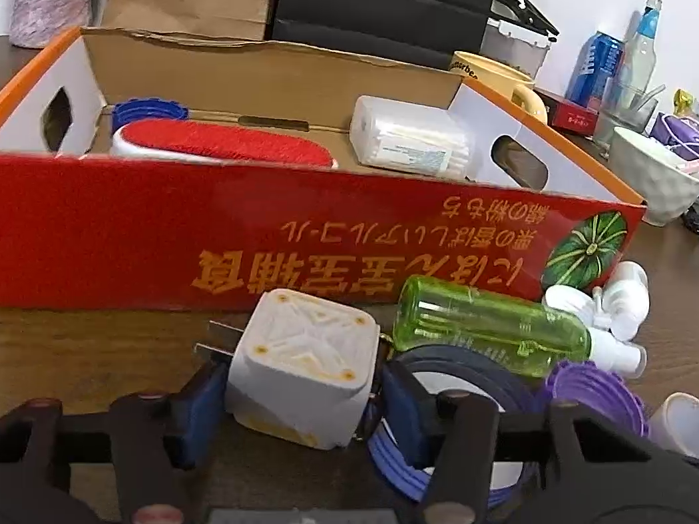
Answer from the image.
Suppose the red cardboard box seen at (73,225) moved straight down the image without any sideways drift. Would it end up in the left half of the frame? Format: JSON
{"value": "yes"}

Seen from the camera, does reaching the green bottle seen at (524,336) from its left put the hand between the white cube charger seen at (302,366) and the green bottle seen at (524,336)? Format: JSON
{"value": "yes"}

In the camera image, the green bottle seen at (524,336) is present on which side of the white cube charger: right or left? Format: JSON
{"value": "right"}

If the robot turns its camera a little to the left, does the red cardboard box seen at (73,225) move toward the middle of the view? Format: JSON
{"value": "yes"}

